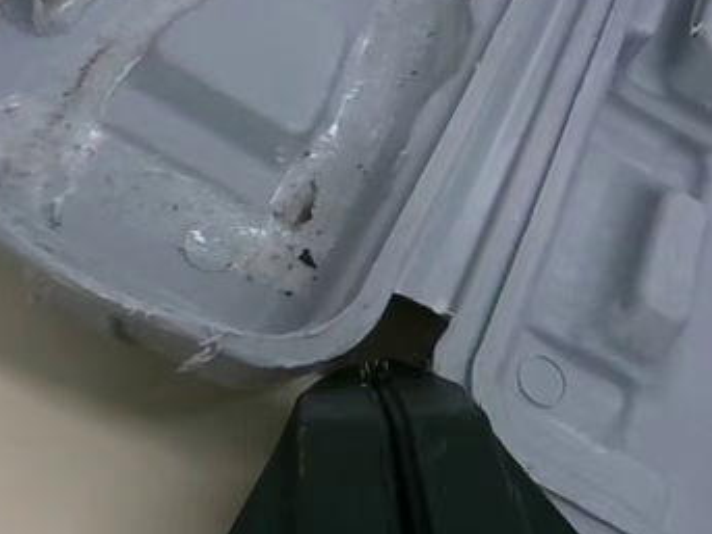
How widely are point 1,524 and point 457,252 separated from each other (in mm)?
65

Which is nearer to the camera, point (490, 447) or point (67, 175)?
point (490, 447)

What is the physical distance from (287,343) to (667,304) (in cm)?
6.1

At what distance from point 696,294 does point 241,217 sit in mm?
70

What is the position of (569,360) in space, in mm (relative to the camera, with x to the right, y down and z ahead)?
(29, 13, 111)

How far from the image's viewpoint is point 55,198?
10.6 cm

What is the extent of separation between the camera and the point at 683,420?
11.5 cm

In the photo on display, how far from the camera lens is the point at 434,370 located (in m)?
0.096

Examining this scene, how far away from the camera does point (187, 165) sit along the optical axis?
4.51 inches

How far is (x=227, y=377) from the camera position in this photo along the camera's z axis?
94 millimetres

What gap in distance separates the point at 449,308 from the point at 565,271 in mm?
27

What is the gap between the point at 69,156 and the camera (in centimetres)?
10.9

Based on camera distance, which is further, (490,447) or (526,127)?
(526,127)

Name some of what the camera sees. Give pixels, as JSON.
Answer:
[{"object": "hinge notch", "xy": [407, 321]}]

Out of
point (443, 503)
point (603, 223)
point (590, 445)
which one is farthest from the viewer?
point (603, 223)

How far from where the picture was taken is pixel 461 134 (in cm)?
11.4

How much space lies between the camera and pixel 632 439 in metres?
0.111

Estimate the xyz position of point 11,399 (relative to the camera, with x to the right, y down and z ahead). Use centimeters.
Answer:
(-4.4, 1.7, 9.9)
